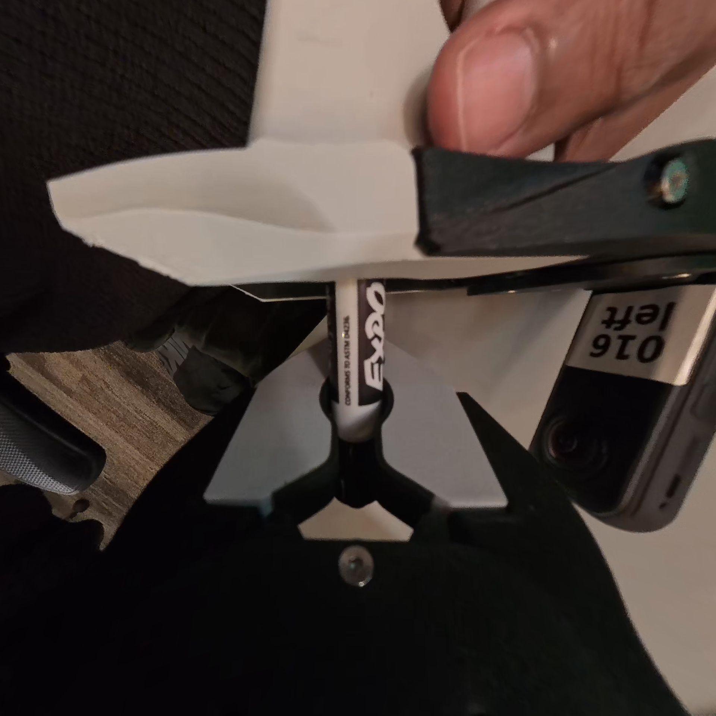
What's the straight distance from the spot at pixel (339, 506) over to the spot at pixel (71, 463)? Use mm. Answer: 213 mm
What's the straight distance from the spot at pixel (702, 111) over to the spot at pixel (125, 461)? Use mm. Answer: 2009 mm
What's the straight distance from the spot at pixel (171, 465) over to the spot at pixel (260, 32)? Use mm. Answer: 152 mm
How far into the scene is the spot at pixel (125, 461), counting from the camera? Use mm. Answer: 1512 mm
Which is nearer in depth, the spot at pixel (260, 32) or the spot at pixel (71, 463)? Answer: the spot at pixel (260, 32)
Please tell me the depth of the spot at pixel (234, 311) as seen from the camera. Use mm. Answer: 257 mm
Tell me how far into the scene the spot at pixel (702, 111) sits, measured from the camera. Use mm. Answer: 119 mm
